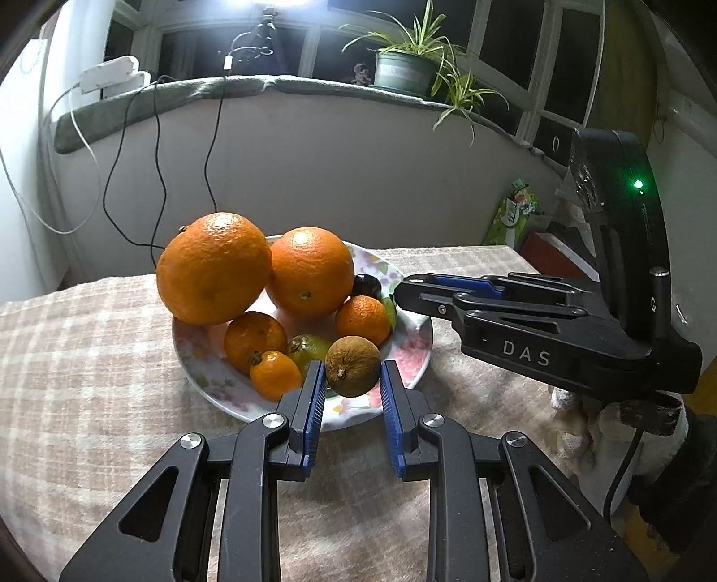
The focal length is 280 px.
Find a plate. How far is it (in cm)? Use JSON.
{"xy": [227, 388], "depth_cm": 13.3}
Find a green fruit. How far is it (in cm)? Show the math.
Pixel: (389, 305)
Endpoints: (386, 297), (396, 324)
Span in the image = √((396 - 386)² + (324 - 297)²) = 29 px
True span ≈ 2.0 cm
Distance = focal length × true span / span in the image = 280 × 2.0 / 29 = 19.3 cm
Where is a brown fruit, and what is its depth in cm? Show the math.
Pixel: (352, 358)
Endpoints: (353, 335), (353, 397)
Span in the image = 397 - 335 = 62 px
True span ≈ 2.7 cm
Distance = focal length × true span / span in the image = 280 × 2.7 / 62 = 12.2 cm
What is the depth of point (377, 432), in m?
0.157
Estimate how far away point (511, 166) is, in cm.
67.9
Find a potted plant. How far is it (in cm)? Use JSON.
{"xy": [407, 65], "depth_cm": 43.8}
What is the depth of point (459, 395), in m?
0.185
